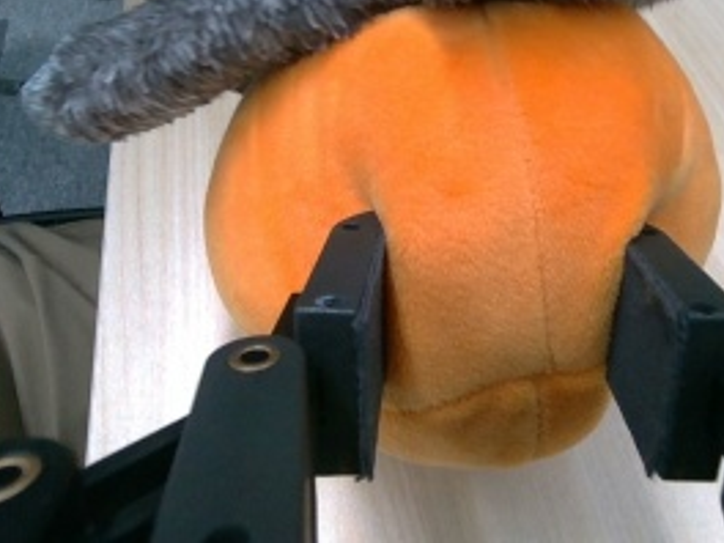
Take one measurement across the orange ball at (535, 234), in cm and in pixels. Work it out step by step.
True size ≈ 10.5 cm
Edges: (207, 234), (714, 234)
Size in pixels = 714 - 207 = 507 px
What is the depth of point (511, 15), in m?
0.094
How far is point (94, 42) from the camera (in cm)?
12.6
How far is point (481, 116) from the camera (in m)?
0.086
